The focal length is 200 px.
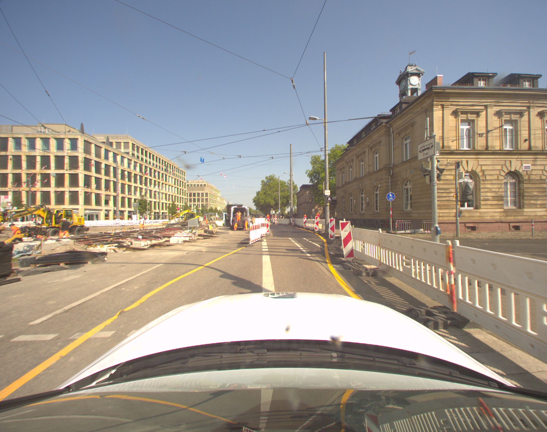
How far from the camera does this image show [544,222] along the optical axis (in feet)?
49.8

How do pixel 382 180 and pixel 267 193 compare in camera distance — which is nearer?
pixel 382 180

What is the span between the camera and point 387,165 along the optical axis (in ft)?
65.7

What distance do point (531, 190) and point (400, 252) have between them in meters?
19.9

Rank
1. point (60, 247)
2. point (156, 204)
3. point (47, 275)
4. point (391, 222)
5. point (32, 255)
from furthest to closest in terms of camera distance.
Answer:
1. point (156, 204)
2. point (391, 222)
3. point (60, 247)
4. point (32, 255)
5. point (47, 275)

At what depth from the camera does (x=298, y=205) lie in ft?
241

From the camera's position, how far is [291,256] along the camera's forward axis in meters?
7.32

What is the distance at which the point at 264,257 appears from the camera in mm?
7130

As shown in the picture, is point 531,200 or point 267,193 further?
point 267,193

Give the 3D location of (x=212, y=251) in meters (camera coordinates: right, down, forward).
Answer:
(-2.67, 1.49, 8.40)

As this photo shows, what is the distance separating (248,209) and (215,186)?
632 centimetres

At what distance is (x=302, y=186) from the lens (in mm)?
68546

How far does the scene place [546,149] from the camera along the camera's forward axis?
15.1m

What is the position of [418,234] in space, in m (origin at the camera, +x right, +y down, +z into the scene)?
(9.62, 1.34, 13.96)

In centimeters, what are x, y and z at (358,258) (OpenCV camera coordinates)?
(270, 142, 681)

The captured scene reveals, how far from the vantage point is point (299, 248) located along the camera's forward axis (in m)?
9.05

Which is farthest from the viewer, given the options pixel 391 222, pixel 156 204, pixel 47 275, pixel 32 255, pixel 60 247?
pixel 156 204

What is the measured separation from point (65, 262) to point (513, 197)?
26.0 metres

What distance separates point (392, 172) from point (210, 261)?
761 inches

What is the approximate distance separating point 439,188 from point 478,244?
6.80 meters

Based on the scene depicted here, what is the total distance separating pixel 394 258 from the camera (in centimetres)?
438

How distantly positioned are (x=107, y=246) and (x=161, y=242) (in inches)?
98.9
